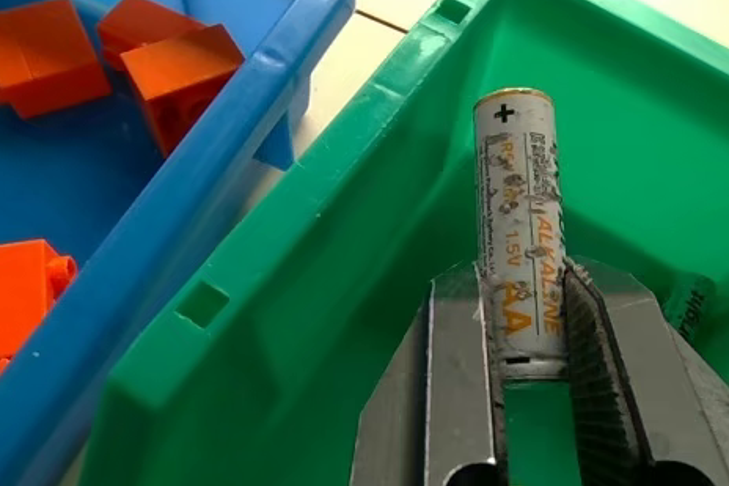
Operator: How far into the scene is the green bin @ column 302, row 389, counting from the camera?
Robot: Roughly 18.0 cm from the viewpoint.
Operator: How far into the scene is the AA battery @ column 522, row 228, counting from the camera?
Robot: Roughly 10.3 cm from the viewpoint.
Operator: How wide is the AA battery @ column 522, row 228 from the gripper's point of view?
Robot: About 1.4 cm, judging by the image.
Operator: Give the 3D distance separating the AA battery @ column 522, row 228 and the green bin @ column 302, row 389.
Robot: 10.3 cm
